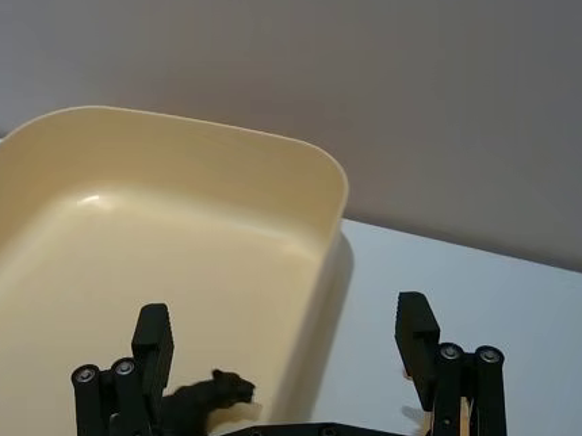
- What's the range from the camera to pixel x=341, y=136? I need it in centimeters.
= 37.4
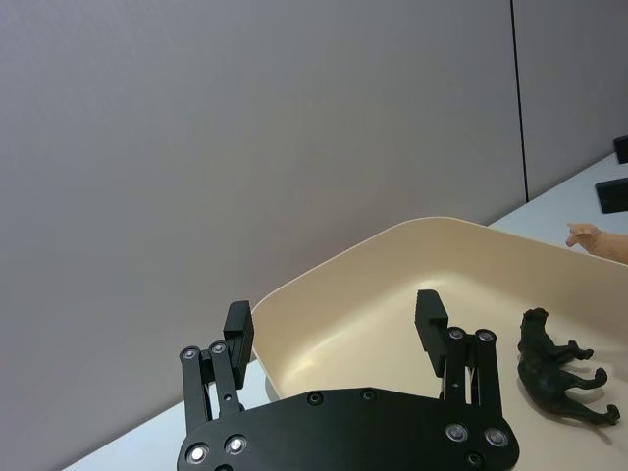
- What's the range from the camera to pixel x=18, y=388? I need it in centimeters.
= 30.9
